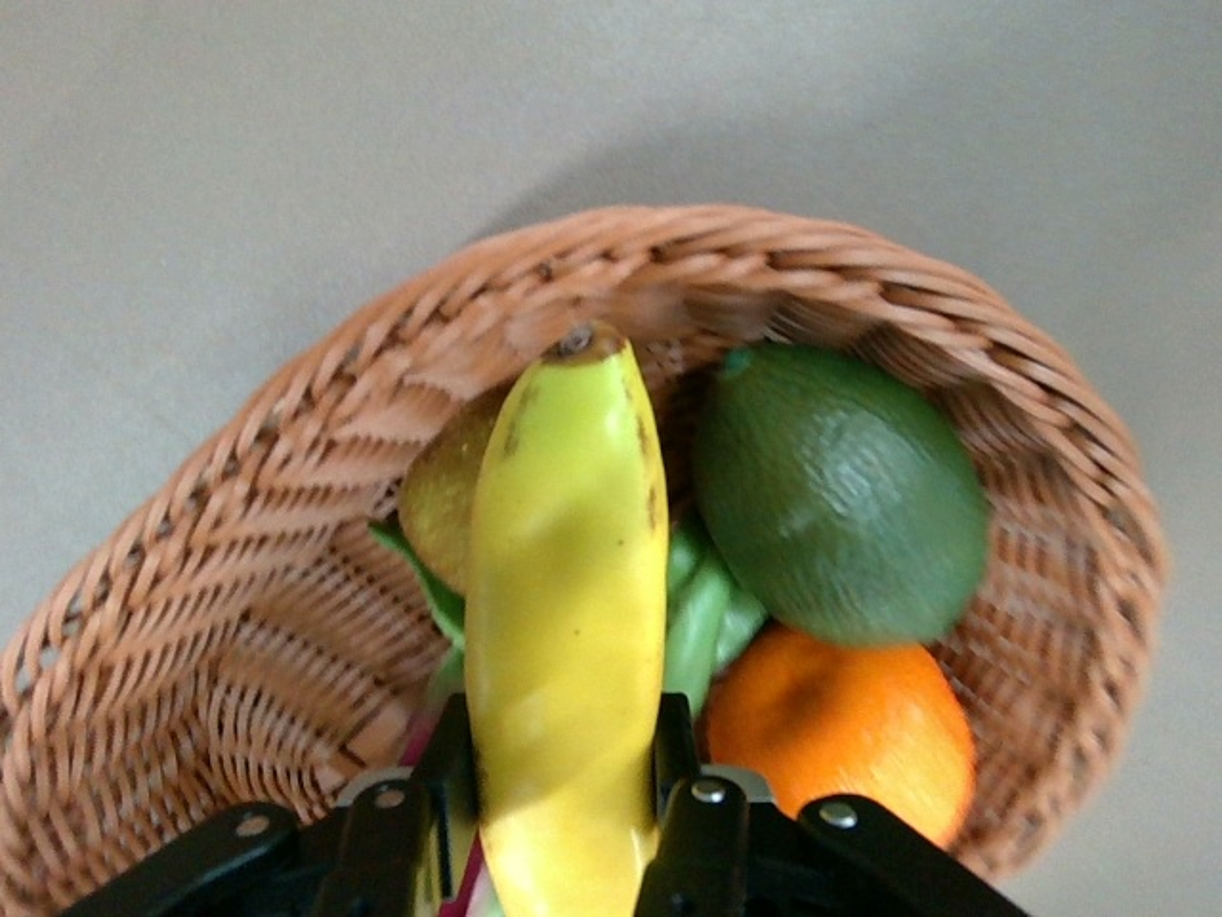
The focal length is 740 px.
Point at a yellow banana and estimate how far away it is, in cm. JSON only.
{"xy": [566, 574], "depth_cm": 12.7}
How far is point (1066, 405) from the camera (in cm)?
15.7
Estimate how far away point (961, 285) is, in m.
0.147
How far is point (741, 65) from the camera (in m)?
0.194
